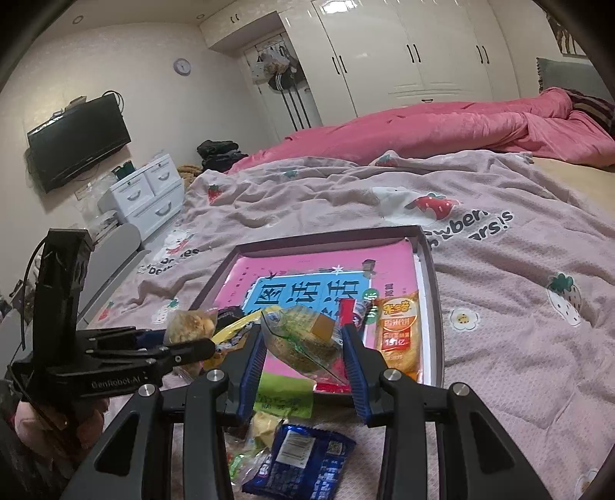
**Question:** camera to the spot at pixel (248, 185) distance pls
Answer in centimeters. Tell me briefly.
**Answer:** Measured from the camera, the spot at pixel (248, 185) is 62.6cm away.

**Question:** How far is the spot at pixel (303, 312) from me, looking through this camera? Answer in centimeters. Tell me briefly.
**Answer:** The spot at pixel (303, 312) is at a depth of 12.2cm.

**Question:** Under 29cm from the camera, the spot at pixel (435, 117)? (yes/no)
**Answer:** No

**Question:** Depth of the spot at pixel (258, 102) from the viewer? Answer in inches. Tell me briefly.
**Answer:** From where the picture was taken, the spot at pixel (258, 102) is about 108.0in away.

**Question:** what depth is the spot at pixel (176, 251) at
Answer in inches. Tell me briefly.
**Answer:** Relative to the camera, the spot at pixel (176, 251) sits at a depth of 20.3in.

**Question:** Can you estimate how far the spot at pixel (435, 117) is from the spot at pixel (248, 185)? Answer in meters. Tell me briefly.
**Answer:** distance from the spot at pixel (248, 185) to the spot at pixel (435, 117) is roughly 0.637m

